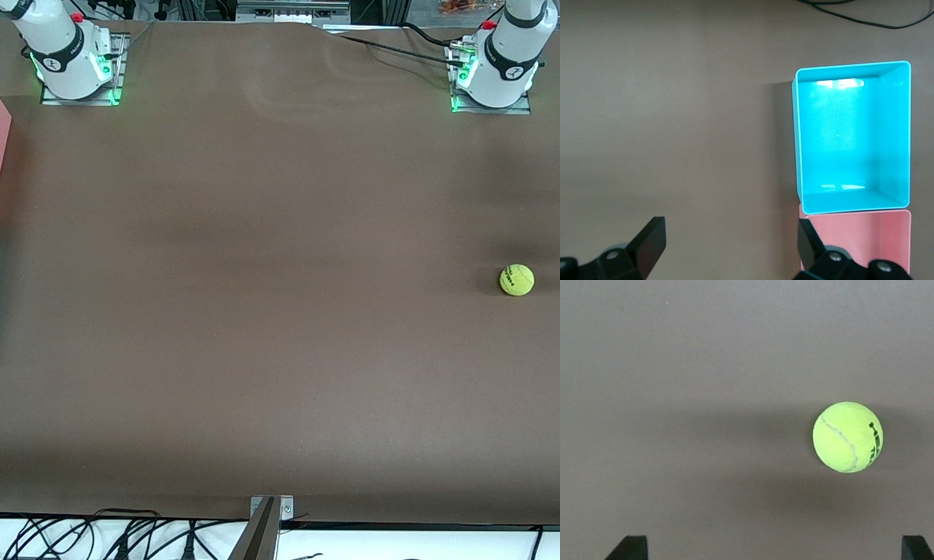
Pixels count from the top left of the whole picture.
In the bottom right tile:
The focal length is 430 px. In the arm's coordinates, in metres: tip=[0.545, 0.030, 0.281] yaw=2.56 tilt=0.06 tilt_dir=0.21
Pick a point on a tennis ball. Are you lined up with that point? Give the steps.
Tennis ball: pixel (847, 438)
Spot straight below the gripper: (805, 406)
Error right in the image: about 0.041 m
Error up in the image: about -0.021 m
Image right, in the arm's axes = (cos(yaw), sin(yaw)) = (cos(2.56), sin(2.56)) = (-0.836, 0.549)
Image up, in the arm's axes = (-sin(yaw), cos(yaw)) = (-0.549, -0.836)
Move = error right * image right + error up * image up = 0.041 * (-0.836, 0.549) + (-0.021) * (-0.549, -0.836) = (-0.023, 0.040) m
New position = tip + move = (0.545, 0.030) + (-0.023, 0.040) = (0.522, 0.070) m
Distance to move = sqrt((-0.023)^2 + 0.040^2) = 0.046 m
Lined up (within 0.02 m)? 0.046 >= 0.02, so no
